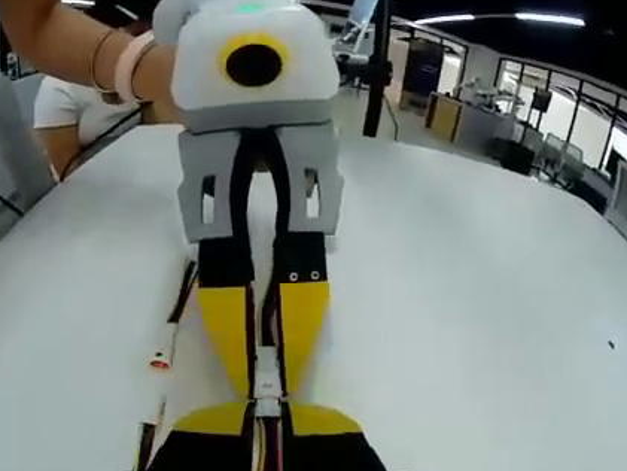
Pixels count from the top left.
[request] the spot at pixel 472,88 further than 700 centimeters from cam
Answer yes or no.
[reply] no
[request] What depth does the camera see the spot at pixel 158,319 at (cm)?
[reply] 15.7 centimeters
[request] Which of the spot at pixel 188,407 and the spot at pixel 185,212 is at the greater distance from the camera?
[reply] the spot at pixel 185,212
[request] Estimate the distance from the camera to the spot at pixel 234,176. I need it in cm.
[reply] 14.9 centimeters
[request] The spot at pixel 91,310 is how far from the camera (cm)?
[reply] 15.0 centimeters
